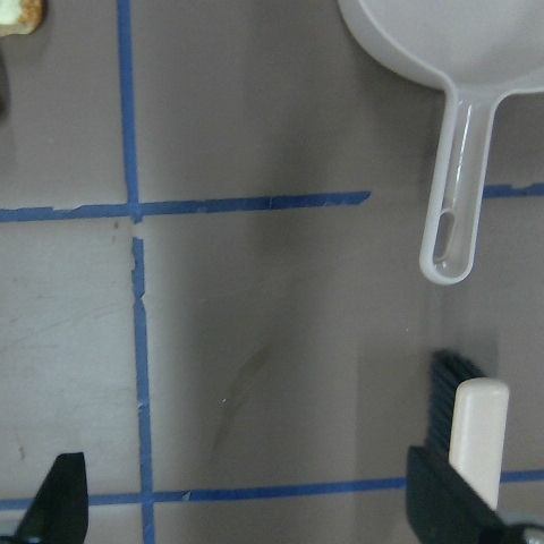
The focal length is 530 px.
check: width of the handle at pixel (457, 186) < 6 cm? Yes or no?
yes
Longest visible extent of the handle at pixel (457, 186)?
13.0 cm
